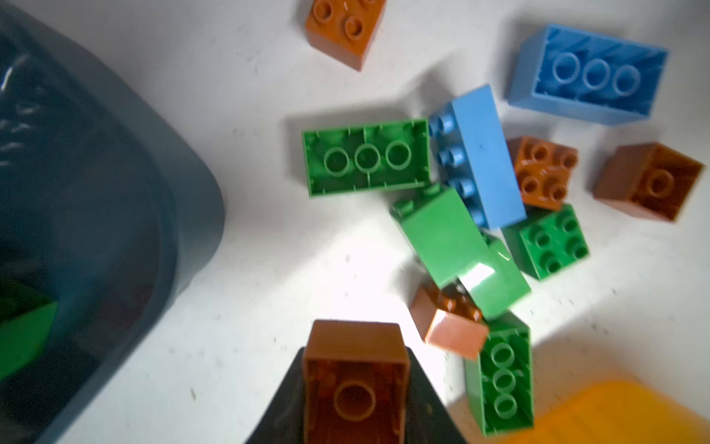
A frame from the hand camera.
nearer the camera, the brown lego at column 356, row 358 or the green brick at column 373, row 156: the brown lego
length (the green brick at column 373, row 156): 64 mm
